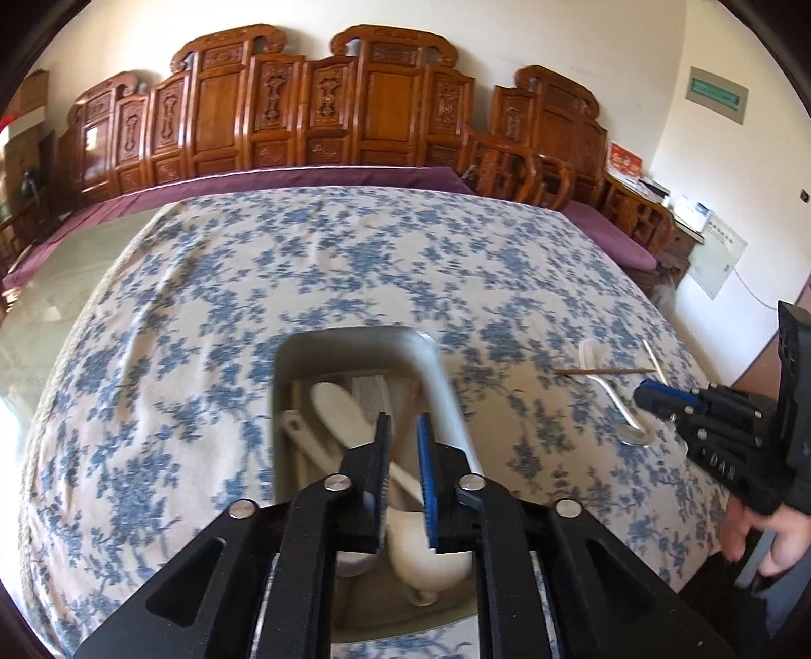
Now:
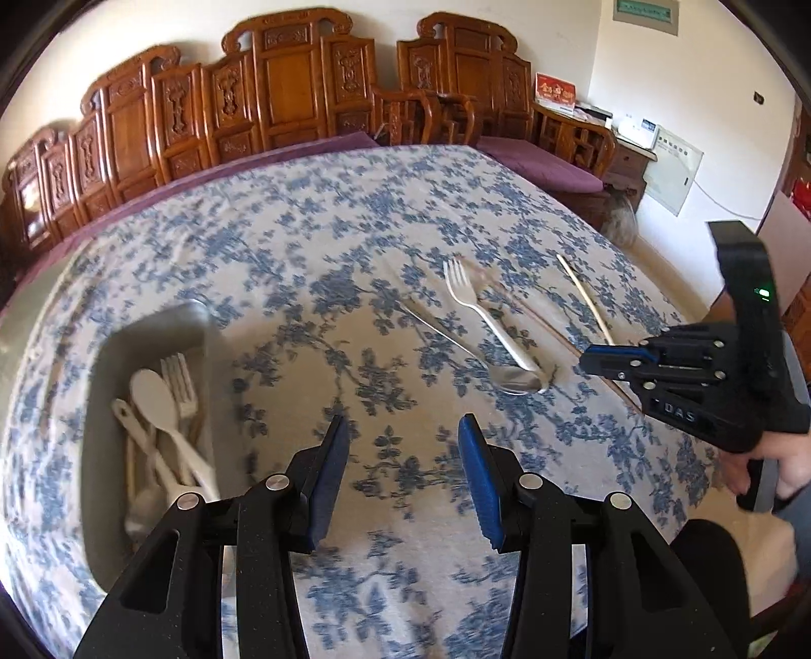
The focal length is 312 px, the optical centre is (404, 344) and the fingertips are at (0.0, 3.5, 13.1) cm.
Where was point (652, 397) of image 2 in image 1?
[701, 447]
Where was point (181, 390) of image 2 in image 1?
[374, 411]
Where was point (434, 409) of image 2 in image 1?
[584, 453]
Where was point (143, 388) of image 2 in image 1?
[331, 403]
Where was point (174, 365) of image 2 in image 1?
[372, 386]
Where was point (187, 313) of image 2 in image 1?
[397, 337]
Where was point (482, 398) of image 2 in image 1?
[610, 447]
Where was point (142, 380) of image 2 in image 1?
[328, 394]
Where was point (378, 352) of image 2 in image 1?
[545, 403]
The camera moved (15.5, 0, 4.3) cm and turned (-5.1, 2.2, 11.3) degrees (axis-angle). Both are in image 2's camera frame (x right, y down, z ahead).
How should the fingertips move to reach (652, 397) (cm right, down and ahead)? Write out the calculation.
Same point in image 1: (701, 447)
Lens distortion: too large to triangulate
Estimated depth ≈ 13.3 cm
Right of the camera ≈ 13.9 cm
Down from the camera ≈ 3.0 cm
Offset = (right, down, depth) - fingertips = (13.9, 3.0, 13.3) - (0.0, 3.5, 13.1) = (13.9, -0.5, 0.2) cm
Between the fingers? no
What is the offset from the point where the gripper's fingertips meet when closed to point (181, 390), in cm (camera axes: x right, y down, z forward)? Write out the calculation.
Same point in image 1: (374, 411)
Lens distortion: too large to triangulate
Estimated depth ≈ 20.2 cm
Right of the camera ≈ -18.0 cm
Down from the camera ≈ 3.6 cm
Offset = (right, down, depth) - fingertips = (-18.0, 3.6, 20.2) - (0.0, 3.5, 13.1) = (-18.0, 0.1, 7.1) cm
Between the fingers? no
